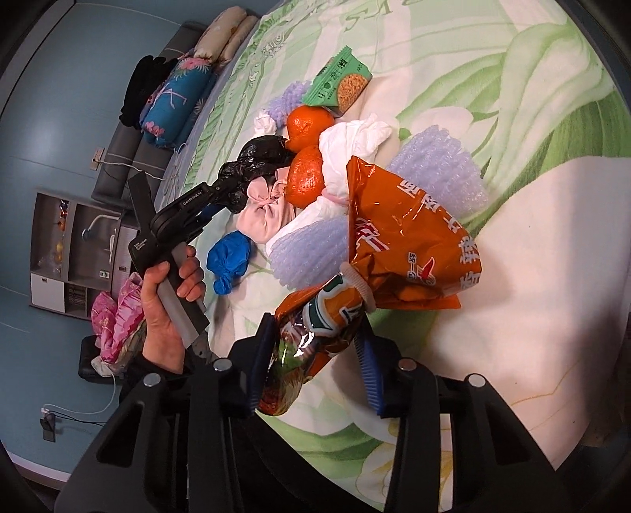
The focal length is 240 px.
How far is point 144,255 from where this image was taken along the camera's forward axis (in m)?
0.223

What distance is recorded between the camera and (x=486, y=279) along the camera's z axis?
0.358 feet

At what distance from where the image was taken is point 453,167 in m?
0.100

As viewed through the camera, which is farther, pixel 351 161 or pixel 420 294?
pixel 351 161

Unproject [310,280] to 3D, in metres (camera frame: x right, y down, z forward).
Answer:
(-0.003, 0.016, 0.164)

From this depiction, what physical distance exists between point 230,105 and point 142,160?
141.9 cm

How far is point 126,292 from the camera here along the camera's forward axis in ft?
3.531

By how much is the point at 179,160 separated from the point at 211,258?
1.333 metres

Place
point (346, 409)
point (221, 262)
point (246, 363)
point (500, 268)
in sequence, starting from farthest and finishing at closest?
point (221, 262)
point (346, 409)
point (500, 268)
point (246, 363)

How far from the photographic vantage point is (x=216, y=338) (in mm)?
319

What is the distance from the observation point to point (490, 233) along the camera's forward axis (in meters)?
0.111

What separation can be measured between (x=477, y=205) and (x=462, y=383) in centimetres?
9.4

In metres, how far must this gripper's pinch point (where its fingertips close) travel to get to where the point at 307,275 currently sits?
0.042

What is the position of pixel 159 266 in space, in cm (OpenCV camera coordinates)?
(-18.4, 1.2, 24.3)

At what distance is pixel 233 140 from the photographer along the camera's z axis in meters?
0.496

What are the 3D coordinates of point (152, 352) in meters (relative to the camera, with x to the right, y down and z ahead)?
(-0.219, 0.130, 0.255)

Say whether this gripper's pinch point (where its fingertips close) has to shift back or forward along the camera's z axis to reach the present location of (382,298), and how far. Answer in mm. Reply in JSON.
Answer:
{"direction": "back", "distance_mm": 27}

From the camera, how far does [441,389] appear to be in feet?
0.225

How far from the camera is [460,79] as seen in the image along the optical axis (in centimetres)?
13.1

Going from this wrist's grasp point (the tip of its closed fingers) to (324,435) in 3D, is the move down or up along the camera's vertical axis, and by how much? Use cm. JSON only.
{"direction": "down", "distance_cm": 11.1}

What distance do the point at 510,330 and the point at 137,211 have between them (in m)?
0.355

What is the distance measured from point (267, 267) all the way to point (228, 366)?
0.193 m

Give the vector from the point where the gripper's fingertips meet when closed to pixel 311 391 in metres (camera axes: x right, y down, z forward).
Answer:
(-0.004, 0.075, 0.050)

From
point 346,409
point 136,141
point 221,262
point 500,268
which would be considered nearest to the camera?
point 500,268

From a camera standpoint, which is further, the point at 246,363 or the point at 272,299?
the point at 272,299

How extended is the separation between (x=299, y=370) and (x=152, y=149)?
6.896ft

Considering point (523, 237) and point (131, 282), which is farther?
point (131, 282)
